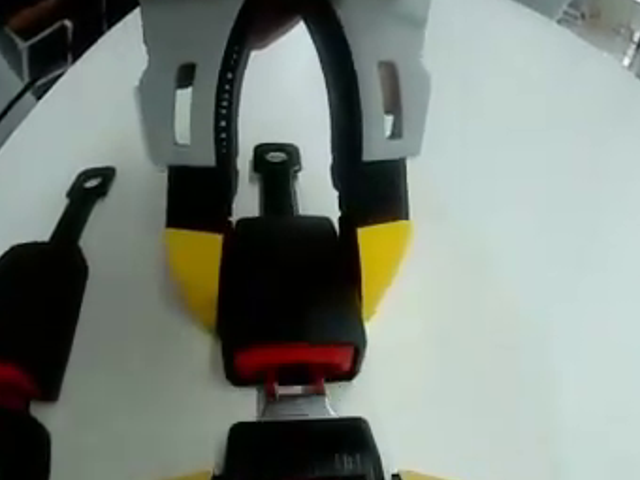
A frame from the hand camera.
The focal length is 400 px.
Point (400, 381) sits 15.8 cm from the camera.
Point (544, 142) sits 31.9 cm from the camera.
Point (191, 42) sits 10.9 cm from the camera.
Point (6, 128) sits 27.4 cm from the camera.
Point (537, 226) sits 24.5 cm from the camera.
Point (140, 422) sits 13.0 cm from the camera.
